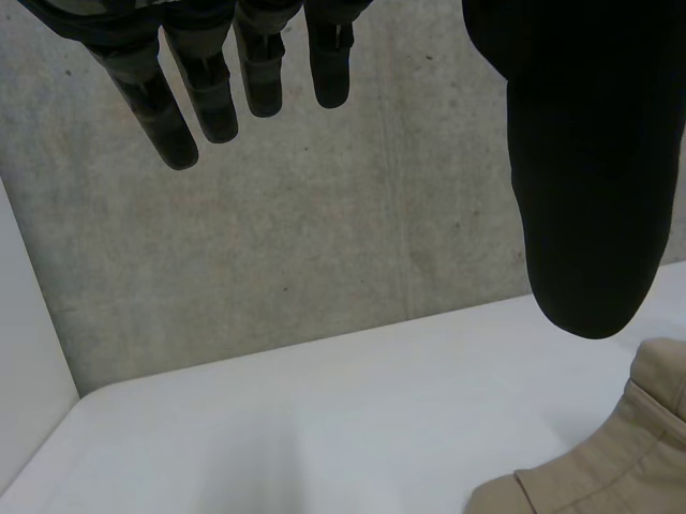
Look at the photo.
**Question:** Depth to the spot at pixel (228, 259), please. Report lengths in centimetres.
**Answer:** Estimated at 67.1cm.

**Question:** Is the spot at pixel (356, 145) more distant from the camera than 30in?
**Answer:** No

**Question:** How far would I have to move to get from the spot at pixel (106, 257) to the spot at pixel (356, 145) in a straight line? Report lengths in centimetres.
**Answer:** ~42.2cm

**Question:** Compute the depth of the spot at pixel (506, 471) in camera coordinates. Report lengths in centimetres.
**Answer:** Depth: 38.7cm.

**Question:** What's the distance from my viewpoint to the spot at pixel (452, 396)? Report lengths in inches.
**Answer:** It's roughly 20.1in from the lens.

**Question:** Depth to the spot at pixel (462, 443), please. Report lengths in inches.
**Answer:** Roughly 17.0in from the viewpoint.

